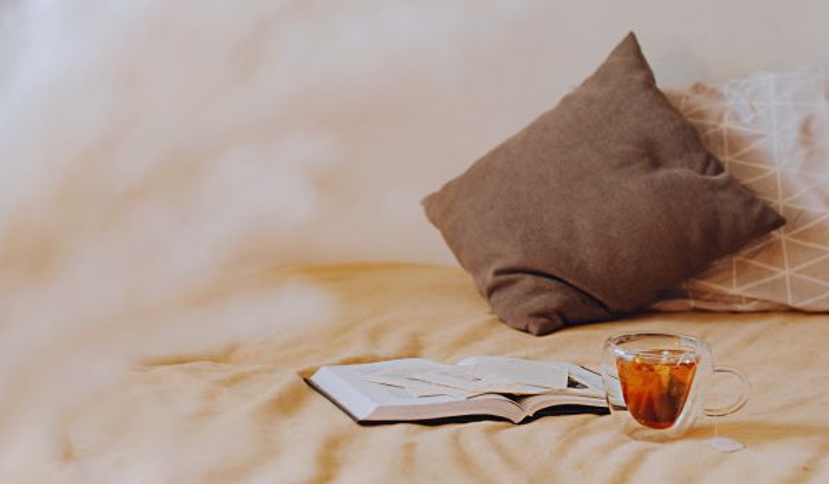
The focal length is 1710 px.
Operator: how long the open book in real life
Round it. Tell me briefly.
Robot: Looks like 0.3 m.
Operator: How far is it from the glass mug located at [662, 383] over to the brown pillow located at [594, 205]? Round it. Answer in a sentence.
Robot: My estimate is 0.7 m.
Operator: Quick one: is the glass mug under 0.3 m wide?
Robot: yes
Operator: How far does the camera sit from the white patterned pillow located at [781, 177]? Round it. Answer in a sentence.
Robot: It's 2.2 m away.
Operator: Is the amber tea located at [656, 385]'s width bigger than 0.031 m?
Robot: yes
